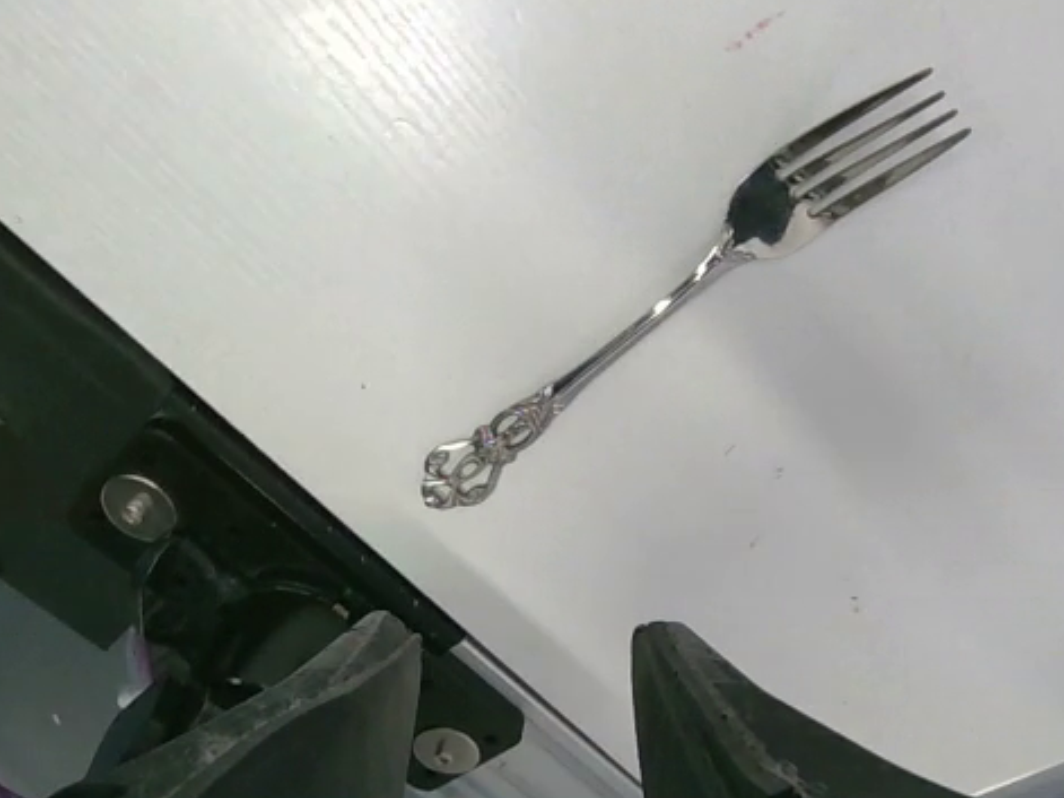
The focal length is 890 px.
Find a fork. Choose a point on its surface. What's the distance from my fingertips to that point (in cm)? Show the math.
Where the fingertips would meet: pixel (521, 629), depth ≈ 14.9 cm
Fork: pixel (800, 191), depth ≈ 25.0 cm
Forward = object depth − fingertip depth = 25.0 − 14.9 = 10.1 cm
Right of the fingertips ≈ 7.7 cm
Down from the fingertips ≈ -11.1 cm
Total distance = √(forward² + right² + down²) = √(10.1² + 7.7² + (-11.1)²) = 16.9 cm
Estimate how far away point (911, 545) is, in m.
0.312
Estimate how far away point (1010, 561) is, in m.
0.311
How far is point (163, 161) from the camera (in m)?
0.269
